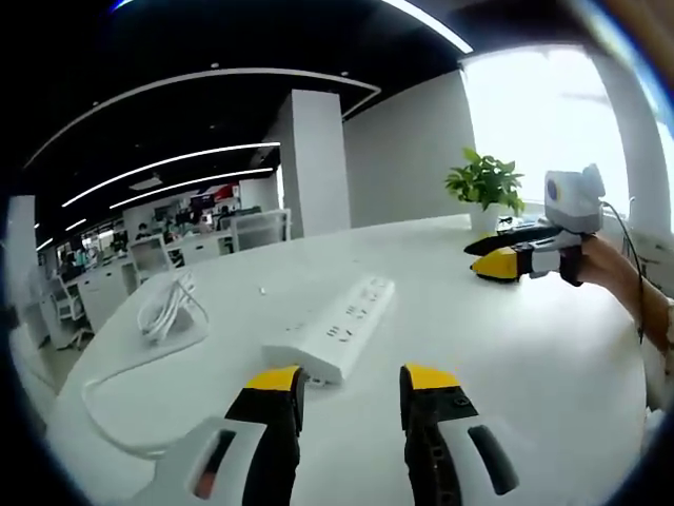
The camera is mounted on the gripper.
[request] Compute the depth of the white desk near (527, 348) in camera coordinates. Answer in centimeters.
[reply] Roughly 16.5 cm.
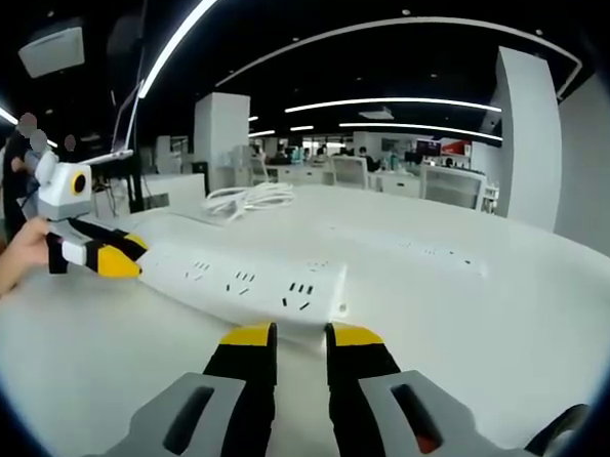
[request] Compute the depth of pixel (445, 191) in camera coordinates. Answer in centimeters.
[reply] Roughly 114.1 cm.
